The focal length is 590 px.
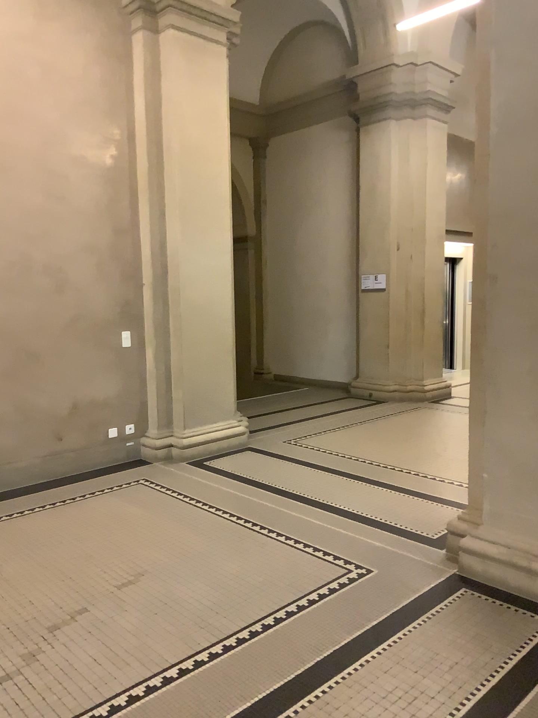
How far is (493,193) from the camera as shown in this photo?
309 cm

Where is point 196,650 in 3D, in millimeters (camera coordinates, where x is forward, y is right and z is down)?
(2609, -315, 1313)

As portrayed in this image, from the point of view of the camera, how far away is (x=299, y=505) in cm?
436

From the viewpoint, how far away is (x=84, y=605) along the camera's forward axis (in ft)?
9.78

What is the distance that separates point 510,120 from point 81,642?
3236 millimetres

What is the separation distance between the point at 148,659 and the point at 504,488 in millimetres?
1952

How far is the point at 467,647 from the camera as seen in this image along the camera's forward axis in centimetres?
259

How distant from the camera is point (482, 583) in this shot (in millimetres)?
3172

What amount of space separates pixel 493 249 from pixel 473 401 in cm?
82

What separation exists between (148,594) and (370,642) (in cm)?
116

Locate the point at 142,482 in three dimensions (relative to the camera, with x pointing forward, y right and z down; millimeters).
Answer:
(4883, -1026, 1077)

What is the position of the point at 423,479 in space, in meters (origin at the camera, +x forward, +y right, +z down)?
(4.83, 1.26, 1.04)

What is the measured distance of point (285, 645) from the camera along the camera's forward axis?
2648 mm

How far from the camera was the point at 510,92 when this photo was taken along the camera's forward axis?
3.01 m

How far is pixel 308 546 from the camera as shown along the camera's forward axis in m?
3.64

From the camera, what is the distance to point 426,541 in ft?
12.1

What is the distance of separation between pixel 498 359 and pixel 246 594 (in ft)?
5.93
